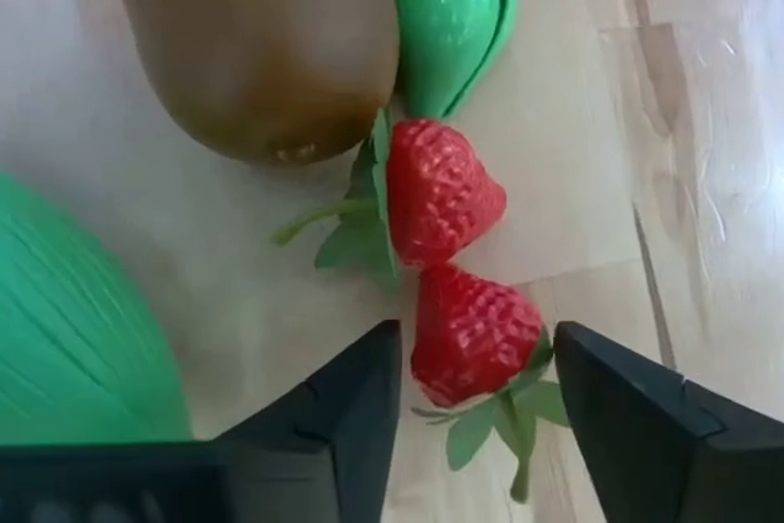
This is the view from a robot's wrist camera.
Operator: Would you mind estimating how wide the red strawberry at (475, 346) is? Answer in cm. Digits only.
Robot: 2.6
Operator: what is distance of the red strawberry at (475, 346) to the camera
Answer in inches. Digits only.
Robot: 3.8
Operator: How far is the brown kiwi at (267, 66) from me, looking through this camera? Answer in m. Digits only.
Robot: 0.079
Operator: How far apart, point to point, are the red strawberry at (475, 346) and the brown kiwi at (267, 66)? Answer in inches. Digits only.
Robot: 2.5
